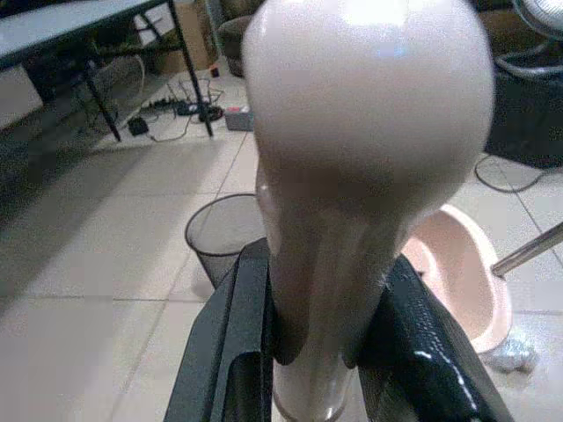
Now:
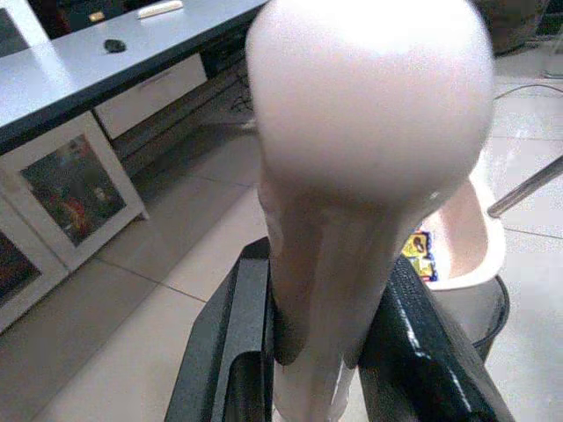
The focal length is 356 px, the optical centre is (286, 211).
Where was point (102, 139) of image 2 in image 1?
out of view
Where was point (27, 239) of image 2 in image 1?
out of view
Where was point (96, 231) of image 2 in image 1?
out of view
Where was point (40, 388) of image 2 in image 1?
out of view
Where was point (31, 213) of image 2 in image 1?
out of view
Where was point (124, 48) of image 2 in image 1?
out of view
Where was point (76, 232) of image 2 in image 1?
out of view
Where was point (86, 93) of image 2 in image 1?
out of view
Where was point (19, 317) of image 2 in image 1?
out of view
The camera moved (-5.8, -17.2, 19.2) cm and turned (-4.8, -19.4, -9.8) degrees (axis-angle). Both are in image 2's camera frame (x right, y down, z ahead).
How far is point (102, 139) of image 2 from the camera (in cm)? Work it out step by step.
Same point in image 1: out of view, so can't triangulate
Estimated depth: about 114.3 cm
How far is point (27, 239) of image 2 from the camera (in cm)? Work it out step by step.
Same point in image 1: out of view, so can't triangulate
Estimated depth: about 101.0 cm
